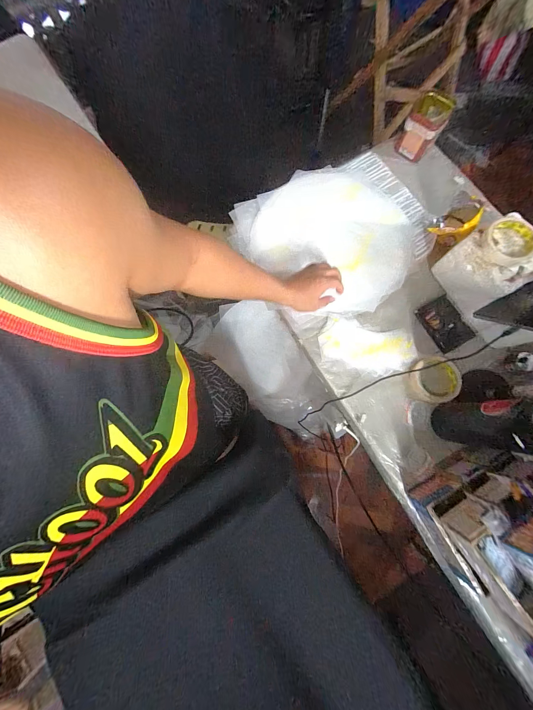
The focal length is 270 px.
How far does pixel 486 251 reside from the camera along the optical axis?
0.516 meters

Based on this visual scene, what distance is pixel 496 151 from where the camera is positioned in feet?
6.028

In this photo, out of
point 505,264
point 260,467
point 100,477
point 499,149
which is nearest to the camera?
point 100,477

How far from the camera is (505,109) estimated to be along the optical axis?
181.3cm

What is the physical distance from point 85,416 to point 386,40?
1.871m

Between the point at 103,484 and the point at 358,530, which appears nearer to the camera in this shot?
the point at 103,484

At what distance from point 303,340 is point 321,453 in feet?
2.806

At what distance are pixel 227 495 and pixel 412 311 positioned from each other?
1.800ft

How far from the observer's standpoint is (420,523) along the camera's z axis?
1.691 ft

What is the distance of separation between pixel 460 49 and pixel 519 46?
1.842ft

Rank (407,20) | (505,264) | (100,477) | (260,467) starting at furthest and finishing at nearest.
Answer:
(407,20) > (505,264) > (260,467) > (100,477)

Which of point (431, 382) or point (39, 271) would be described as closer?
point (39, 271)

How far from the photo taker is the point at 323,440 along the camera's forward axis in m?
1.277

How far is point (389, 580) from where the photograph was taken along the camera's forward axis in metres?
1.086

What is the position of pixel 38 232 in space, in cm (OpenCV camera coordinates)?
(-9.6, -5.1, 11.3)

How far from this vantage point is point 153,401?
204 millimetres

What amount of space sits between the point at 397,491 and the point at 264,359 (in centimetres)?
54.6

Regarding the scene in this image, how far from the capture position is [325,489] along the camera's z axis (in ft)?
4.094

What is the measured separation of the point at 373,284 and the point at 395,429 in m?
0.331

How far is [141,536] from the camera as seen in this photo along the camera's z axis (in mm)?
419

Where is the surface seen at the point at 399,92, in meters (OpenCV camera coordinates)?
(0.693, -1.373, 1.397)

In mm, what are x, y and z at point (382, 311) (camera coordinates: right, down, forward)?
(266, -100, 613)

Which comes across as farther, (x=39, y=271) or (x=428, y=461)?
(x=428, y=461)
